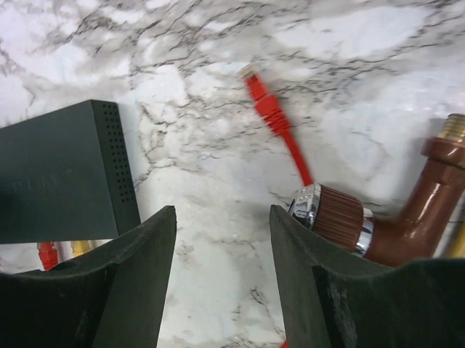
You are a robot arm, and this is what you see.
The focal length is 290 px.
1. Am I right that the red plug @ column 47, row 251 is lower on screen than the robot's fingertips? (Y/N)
Y.
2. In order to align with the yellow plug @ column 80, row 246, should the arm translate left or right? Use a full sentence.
To reach the yellow plug @ column 80, row 246, the hand has to go left.
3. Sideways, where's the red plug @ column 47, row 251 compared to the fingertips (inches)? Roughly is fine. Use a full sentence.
The side-to-side move that centers the gripper on the red plug @ column 47, row 251 is 6 in to the left.
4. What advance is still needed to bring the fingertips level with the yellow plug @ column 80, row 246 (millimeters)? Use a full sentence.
The fingertips would draw level with the yellow plug @ column 80, row 246 after a forward move of 23 mm.
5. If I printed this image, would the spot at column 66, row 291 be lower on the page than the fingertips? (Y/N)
Y.
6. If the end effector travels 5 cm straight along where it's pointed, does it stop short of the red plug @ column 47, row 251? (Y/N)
N
